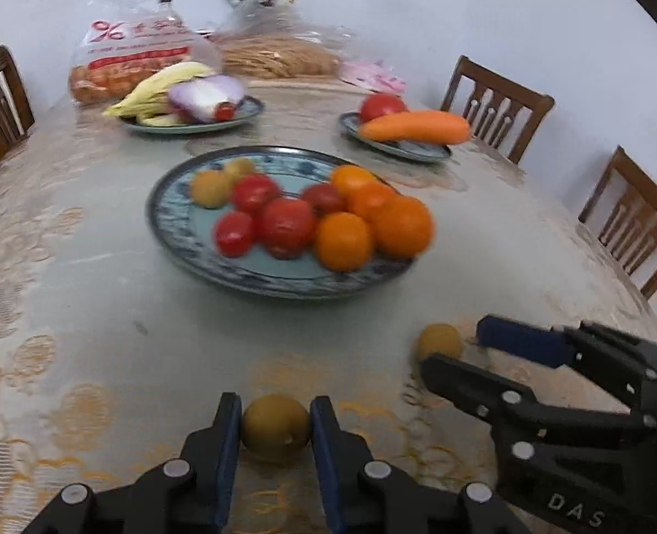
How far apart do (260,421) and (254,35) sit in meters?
0.787

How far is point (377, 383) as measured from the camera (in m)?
0.147

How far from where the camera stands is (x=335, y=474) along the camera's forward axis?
0.240 ft

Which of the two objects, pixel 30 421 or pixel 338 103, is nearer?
pixel 30 421

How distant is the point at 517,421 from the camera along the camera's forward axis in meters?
0.093

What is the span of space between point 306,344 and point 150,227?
0.339 feet

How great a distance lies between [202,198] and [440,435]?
0.189 meters

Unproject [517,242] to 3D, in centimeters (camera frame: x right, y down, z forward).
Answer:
(18.7, -3.1, 29.6)

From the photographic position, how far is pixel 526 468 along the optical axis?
0.071 m

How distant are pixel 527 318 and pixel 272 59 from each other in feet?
2.045

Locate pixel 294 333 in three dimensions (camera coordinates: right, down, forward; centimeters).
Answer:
(-1.6, 3.1, 15.8)

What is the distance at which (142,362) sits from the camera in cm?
12.6

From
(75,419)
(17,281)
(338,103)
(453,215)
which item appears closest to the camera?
(75,419)

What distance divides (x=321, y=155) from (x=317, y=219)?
0.383 ft

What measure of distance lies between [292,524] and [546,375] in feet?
0.576

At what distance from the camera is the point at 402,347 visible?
0.166m

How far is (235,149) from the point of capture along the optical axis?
259 millimetres

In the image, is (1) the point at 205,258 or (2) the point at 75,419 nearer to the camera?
(2) the point at 75,419

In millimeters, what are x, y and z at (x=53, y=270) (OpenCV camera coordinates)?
(-161, -4, 152)

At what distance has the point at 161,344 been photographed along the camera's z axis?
0.136 metres

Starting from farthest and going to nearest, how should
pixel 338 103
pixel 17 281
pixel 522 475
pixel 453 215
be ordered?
1. pixel 338 103
2. pixel 453 215
3. pixel 17 281
4. pixel 522 475

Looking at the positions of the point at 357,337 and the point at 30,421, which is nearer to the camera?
the point at 30,421

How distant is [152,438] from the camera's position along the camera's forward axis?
0.103 m
